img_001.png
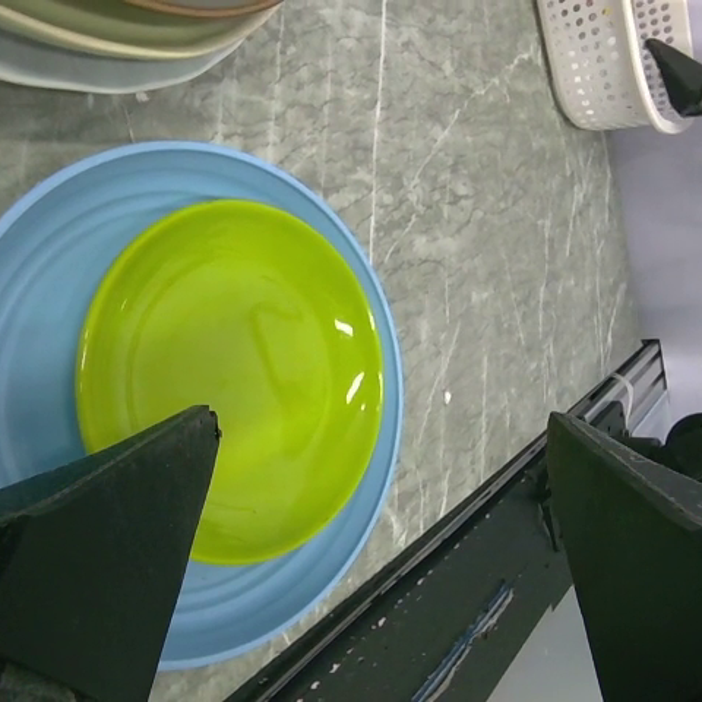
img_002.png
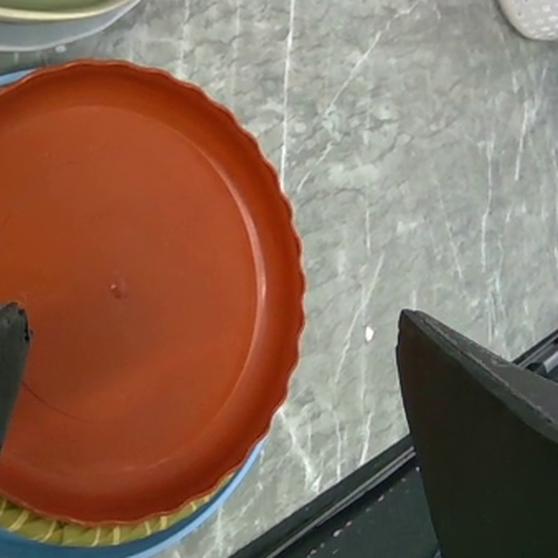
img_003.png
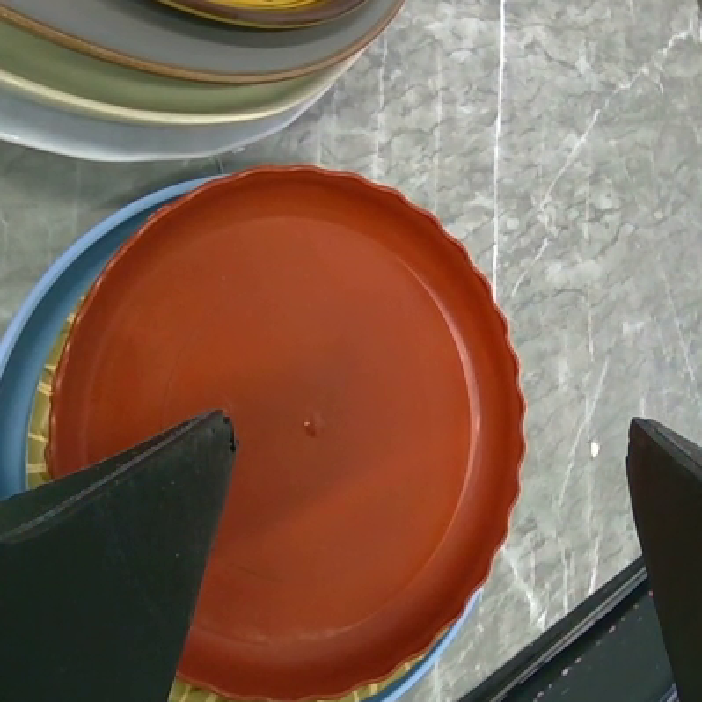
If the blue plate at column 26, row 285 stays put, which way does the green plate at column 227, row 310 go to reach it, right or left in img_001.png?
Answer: Left
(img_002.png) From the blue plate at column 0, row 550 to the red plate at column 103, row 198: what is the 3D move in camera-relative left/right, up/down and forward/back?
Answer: 0.028 m to the right, 0.124 m up, 0.036 m forward
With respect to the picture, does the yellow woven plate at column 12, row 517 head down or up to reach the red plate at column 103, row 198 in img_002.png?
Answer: Up
